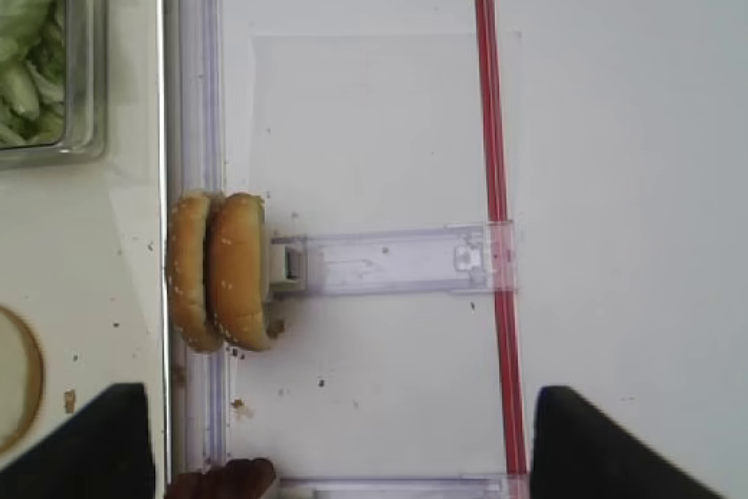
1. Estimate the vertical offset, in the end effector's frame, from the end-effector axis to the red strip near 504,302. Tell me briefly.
You'd move 0.096 m down.
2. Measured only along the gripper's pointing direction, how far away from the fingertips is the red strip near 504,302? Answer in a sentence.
The gripper's remaining advance to be level with the red strip near 504,302 is 0.245 m.
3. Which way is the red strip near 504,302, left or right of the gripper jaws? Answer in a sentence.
To center on the red strip near 504,302, the arm must translate right.
